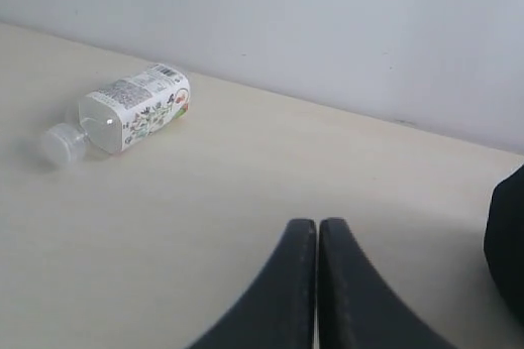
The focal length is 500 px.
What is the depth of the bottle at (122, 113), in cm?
54.0
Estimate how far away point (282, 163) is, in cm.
60.2
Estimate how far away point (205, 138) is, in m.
0.609
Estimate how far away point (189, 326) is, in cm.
40.4
